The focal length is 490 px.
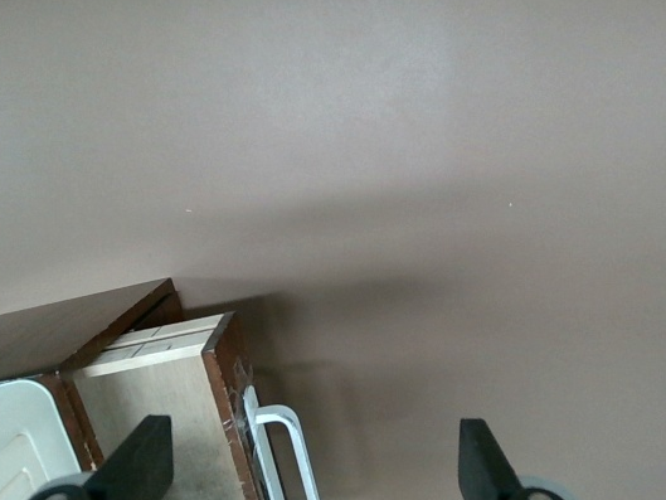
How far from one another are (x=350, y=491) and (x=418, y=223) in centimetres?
33.7

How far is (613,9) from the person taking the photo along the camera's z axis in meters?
0.447

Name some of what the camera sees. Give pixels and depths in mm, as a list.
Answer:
- handle [302,455]: 393 mm

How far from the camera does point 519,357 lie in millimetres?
538

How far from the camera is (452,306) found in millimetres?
526

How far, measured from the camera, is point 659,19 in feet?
1.470

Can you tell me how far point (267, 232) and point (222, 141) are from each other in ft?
0.334

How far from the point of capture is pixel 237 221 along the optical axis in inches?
20.09

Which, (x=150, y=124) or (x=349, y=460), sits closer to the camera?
(x=150, y=124)

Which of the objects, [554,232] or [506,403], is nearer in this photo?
[554,232]

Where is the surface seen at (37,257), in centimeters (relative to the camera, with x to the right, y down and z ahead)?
(-31.6, 0.8, 52.8)

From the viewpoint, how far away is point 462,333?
0.533 metres

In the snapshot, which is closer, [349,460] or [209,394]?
[209,394]

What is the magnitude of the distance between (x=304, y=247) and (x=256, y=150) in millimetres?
110

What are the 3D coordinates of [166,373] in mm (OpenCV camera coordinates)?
(-141, 105, 419)

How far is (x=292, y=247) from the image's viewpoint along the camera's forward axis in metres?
0.515

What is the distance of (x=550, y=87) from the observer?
18.37 inches

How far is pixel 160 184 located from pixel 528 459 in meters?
0.519
